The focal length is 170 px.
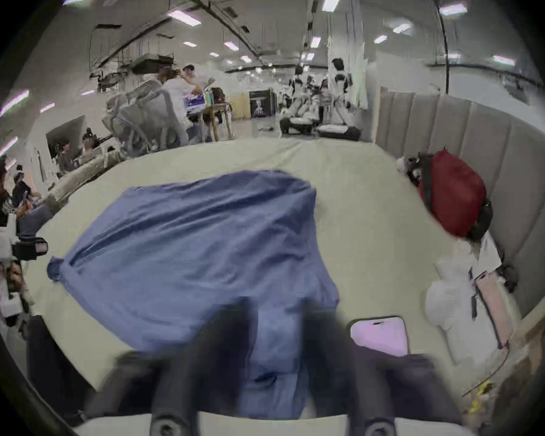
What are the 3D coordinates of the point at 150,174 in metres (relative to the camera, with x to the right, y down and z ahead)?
(-0.528, -0.191, 0.616)

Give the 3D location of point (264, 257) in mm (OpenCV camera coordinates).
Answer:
(-11, 57, 243)

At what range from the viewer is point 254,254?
0.25 meters

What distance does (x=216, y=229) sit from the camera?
0.30 m

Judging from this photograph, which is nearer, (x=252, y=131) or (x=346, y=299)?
(x=346, y=299)

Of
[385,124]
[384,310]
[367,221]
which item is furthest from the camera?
[385,124]

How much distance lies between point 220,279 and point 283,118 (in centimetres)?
382.1

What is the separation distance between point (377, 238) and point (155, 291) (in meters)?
0.38

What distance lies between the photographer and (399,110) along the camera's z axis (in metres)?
0.56

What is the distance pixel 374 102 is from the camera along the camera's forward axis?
2106mm

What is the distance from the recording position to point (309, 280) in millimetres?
215

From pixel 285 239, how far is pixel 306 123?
140.87 inches

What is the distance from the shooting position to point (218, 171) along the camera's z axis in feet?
1.78

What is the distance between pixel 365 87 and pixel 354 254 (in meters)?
3.74

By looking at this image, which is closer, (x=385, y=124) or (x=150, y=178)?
(x=150, y=178)

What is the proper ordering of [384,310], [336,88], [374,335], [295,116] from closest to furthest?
[374,335]
[384,310]
[336,88]
[295,116]

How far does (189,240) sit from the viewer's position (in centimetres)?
28.2

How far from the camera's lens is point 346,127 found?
7.834 ft

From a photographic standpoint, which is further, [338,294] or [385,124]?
[385,124]

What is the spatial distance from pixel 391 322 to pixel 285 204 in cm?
26.7

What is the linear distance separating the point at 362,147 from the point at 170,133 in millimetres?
1354

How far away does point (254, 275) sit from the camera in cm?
22.3

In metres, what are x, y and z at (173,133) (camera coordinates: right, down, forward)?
(-0.786, -0.675, 1.127)
